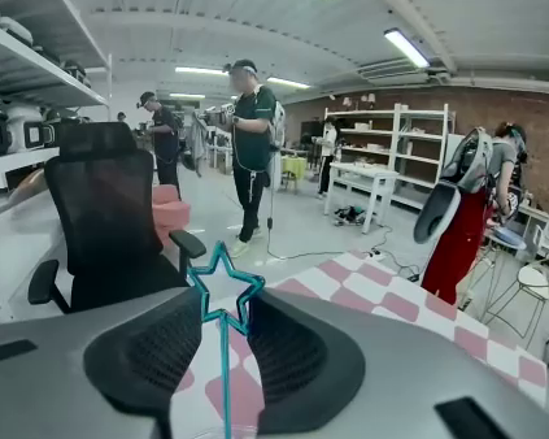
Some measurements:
1. depth from camera for the spot at x=181, y=242
Roughly is fine. Spell it out.
Seventy-four centimetres
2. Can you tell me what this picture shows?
A gripper holds a teal star-shaped wand over a checkered surface in a bright workshop-like room where several people are standing.
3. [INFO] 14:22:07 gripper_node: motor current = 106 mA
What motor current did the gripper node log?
106 mA
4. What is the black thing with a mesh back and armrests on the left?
An office chair
5. Which is further into the scene, the spot at x=301, y=120 or the spot at x=118, y=292?
The spot at x=301, y=120
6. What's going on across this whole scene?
In the foreground, dark gripper fingers are around a teal star-shaped stick above a checkered surface, with a black office chair to the left. Behind them, several people stand around a room with white shelves and tables, and some of them are wearing headgear and backpacks. Long ceiling lights brighten the space, and cables run across the pale floor.
7. Depth of the teal star stick @ x=226, y=291 from the viewer? Roughly is fine. Spell it out.
One hundred forty-five centimetres
